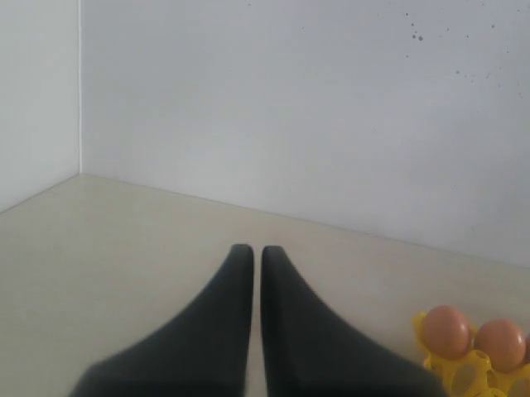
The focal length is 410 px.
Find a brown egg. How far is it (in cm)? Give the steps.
Position in the image: (499, 338)
Opposite edges: (489, 356), (520, 328)
Size in pixels = sqrt((520 - 489)**2 + (356 - 328)**2) = 42 px
Physical size ~ 3.9 cm
Distance = focal length * physical size / size in pixels = 410 * 3.9 / 42 = 38.1 cm
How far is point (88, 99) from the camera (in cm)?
73.5
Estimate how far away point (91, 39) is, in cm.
69.4
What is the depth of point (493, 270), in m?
0.629
